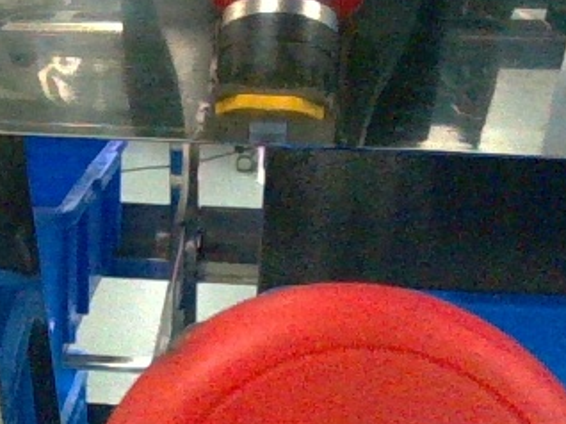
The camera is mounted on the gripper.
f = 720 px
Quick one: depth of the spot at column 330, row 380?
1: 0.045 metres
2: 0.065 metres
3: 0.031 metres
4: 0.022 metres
2
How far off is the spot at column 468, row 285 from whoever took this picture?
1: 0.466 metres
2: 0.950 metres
1
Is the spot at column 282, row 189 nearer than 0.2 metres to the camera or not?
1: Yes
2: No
2
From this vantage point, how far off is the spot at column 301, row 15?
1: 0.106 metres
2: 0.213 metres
1
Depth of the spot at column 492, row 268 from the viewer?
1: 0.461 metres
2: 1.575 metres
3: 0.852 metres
1
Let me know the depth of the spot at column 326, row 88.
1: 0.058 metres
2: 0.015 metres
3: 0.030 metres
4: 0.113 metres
4
